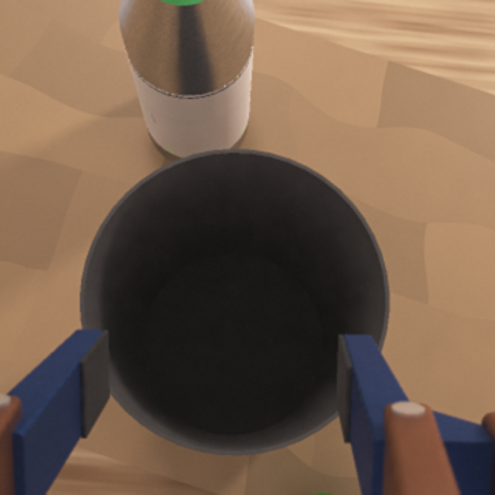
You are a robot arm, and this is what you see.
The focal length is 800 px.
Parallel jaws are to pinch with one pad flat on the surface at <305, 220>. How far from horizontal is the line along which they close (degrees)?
1
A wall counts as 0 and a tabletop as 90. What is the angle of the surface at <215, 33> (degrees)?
23
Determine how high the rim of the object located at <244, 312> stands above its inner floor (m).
0.14
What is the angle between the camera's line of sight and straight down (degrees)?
13
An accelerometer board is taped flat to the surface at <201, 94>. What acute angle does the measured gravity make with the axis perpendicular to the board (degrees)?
90
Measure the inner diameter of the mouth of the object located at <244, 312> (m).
0.09
